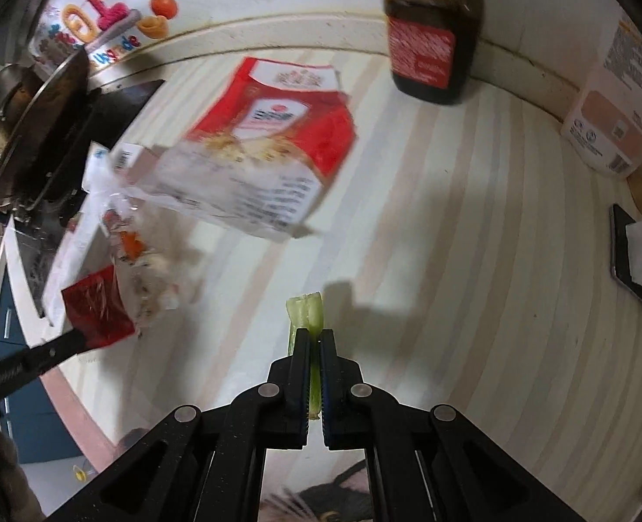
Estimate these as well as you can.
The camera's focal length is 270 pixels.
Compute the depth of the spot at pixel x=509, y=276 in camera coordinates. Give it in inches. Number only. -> 5.6
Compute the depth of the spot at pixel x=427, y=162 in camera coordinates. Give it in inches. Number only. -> 6.8
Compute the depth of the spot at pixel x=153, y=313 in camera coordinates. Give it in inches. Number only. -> 6.9
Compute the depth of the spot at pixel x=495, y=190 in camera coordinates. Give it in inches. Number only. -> 6.3
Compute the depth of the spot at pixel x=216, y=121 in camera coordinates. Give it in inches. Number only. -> 8.3
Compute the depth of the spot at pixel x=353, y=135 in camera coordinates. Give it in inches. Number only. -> 7.4
